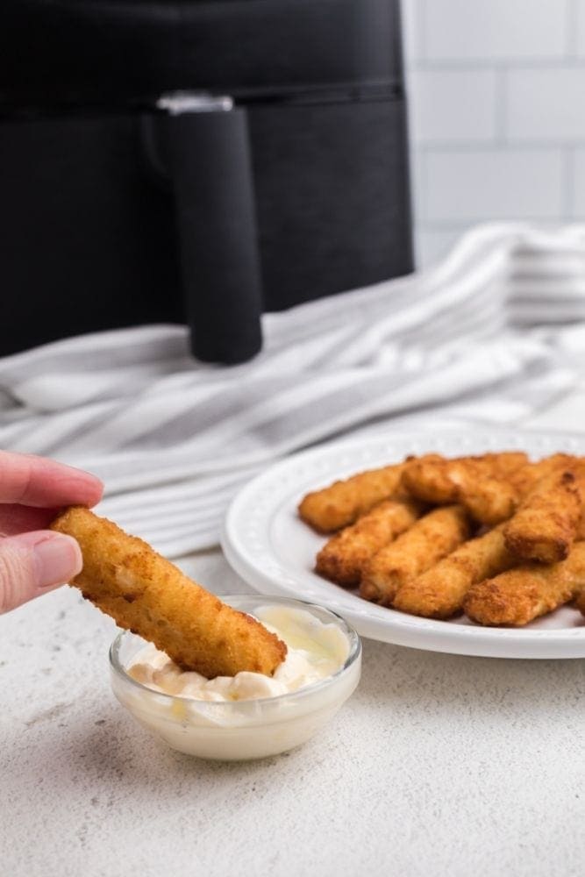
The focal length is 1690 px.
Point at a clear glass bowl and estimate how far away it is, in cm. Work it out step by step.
Pixel: (238, 716)
Endpoints: (122, 704), (355, 687)
Span in the image = √((355 − 122)² + (704 − 687)²) = 234 px
Actual span ≈ 8.1 cm
Distance from the camera = focal length × actual span ÷ span in the image = 1690 × 8.1 ÷ 234 = 58.5 cm
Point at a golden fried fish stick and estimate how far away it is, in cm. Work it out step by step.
Pixel: (165, 602)
Endpoints: (53, 523), (270, 673)
Span in the image = √((270 − 53)² + (673 − 523)²) = 264 px
Actual span ≈ 9.4 cm
Distance from the camera = focal length × actual span ÷ span in the image = 1690 × 9.4 ÷ 264 = 60.2 cm
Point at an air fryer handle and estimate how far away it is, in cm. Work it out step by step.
Pixel: (217, 231)
Endpoints: (204, 112), (229, 363)
Span in the image = √((229 − 204)² + (363 − 112)²) = 252 px
Actual span ≈ 13.6 cm
Distance from the camera = focal length × actual span ÷ span in the image = 1690 × 13.6 ÷ 252 = 91.2 cm
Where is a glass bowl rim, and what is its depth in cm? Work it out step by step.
Pixel: (250, 701)
Endpoints: (117, 674), (360, 645)
Span in the image = √((360 − 117)² + (674 − 645)²) = 245 px
Actual span ≈ 8.7 cm
Distance from the camera = focal length × actual span ÷ span in the image = 1690 × 8.7 ÷ 245 = 60.0 cm
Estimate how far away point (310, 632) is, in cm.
63.5
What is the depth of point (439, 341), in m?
1.133
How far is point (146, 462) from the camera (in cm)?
90.0
